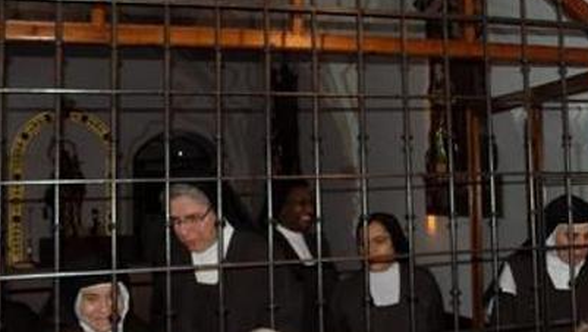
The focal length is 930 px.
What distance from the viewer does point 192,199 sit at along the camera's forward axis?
287cm

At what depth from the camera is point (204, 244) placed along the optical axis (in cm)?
293

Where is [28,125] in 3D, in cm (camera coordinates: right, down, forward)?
(-120, -19, 437)

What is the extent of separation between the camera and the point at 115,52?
8.03 feet

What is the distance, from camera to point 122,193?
13.9ft

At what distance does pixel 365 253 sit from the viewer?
2.77 m

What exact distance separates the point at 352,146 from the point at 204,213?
2.35m

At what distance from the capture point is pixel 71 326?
2827mm

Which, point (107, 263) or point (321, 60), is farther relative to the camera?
point (321, 60)

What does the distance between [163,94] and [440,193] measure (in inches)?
88.2

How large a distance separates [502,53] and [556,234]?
0.68 metres

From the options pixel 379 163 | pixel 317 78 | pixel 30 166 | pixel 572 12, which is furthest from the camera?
pixel 379 163

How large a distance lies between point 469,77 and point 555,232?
3.77 ft

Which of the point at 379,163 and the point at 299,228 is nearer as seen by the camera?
the point at 299,228

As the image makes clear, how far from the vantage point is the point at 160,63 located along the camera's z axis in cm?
512

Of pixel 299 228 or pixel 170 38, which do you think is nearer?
pixel 170 38

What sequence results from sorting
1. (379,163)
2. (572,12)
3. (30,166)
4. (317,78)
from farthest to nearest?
1. (379,163)
2. (30,166)
3. (572,12)
4. (317,78)

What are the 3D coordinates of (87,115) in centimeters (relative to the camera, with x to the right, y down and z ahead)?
(-100, -25, 460)

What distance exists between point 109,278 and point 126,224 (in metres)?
1.67

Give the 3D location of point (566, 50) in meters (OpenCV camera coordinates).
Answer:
(1.05, -0.44, 3.49)

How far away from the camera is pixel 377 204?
17.4 feet

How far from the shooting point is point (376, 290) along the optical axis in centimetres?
329

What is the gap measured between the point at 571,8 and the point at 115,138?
1.98m
